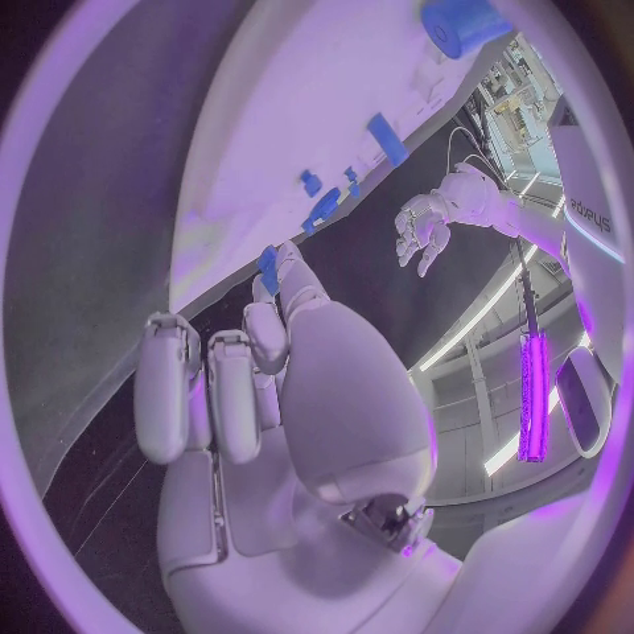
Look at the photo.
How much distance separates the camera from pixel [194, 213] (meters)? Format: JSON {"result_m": 0.074}
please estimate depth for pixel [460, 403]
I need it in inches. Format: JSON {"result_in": 84.2}
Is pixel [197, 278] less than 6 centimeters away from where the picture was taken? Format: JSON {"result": false}
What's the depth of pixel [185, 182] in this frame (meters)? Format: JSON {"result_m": 0.061}
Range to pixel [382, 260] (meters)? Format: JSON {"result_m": 1.124}
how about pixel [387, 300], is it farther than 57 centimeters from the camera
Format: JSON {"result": true}
